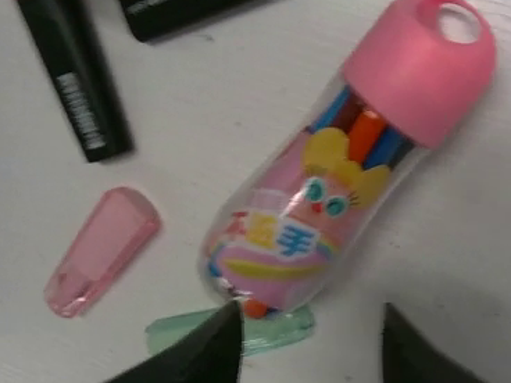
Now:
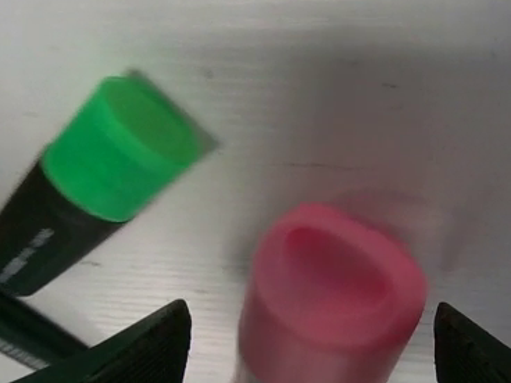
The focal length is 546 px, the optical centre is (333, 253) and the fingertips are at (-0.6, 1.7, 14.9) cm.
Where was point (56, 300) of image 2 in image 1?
[143, 68]
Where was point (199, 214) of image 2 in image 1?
[332, 14]
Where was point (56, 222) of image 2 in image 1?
out of view
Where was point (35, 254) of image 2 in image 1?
out of view
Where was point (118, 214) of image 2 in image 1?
out of view
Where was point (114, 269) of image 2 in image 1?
[223, 48]
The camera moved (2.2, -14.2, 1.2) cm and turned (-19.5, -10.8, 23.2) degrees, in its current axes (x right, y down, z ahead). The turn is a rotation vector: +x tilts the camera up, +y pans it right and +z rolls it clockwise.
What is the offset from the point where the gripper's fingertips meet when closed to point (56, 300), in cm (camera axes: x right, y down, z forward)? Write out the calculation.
Same point in image 1: (143, 68)
Lens distortion: small
With the camera's turn undone = (143, 68) rotated by (19.5, 10.8, -23.2) degrees = (128, -63)
Shift in y = -63 - 300 = -363 px
Pixels from centre = -63 - 253 = -316 px
Depth = (focal length * move down - pixels from centre * move ahead) / shift = (546 * (-14.2) - (-316) * 1.2) / (-363) = (-7753.2 - (-379.2)) / (-363) = -7374 / (-363) = 20.3 cm
Right of the camera = (x - centre x) * depth / focal length = (56 - 333) * 20.3 / 546 = -10.3 cm
Down from the camera = (y - centre y) * depth / focal length = (300 - 253) * 20.3 / 546 = 1.7 cm
From the fingertips = (right, down, depth) - fingertips = (-10.3, 1.7, 20.3) - (-0.6, 1.7, 14.9) = (-9.7, 0.0, 5.4) cm
Would closing now pinch that exact spot? no
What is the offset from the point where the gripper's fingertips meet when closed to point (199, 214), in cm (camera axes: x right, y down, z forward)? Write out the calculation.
Same point in image 1: (332, 14)
Lens distortion: small
With the camera's turn undone = (332, 14) rotated by (19.5, 10.8, -23.2) degrees = (284, -249)
Shift in y = -249 - 214 = -463 px
Pixels from centre = -249 - 253 = -502 px
Depth = (focal length * move down - pixels from centre * move ahead) / shift = (546 * (-14.2) - (-502) * 1.2) / (-463) = (-7753.2 - (-602.4)) / (-463) = -7150.8 / (-463) = 15.4 cm
Right of the camera = (x - centre x) * depth / focal length = (199 - 333) * 15.4 / 546 = -3.8 cm
Down from the camera = (y - centre y) * depth / focal length = (214 - 253) * 15.4 / 546 = -1.1 cm
From the fingertips = (right, down, depth) - fingertips = (-3.8, -1.1, 15.4) - (-0.6, 1.7, 14.9) = (-3.2, -2.8, 0.5) cm
Would closing now pinch that exact spot? no
